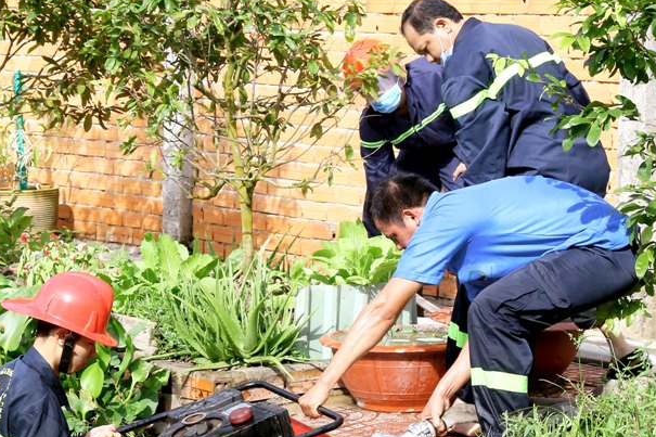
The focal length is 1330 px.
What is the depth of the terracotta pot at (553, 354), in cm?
616.4
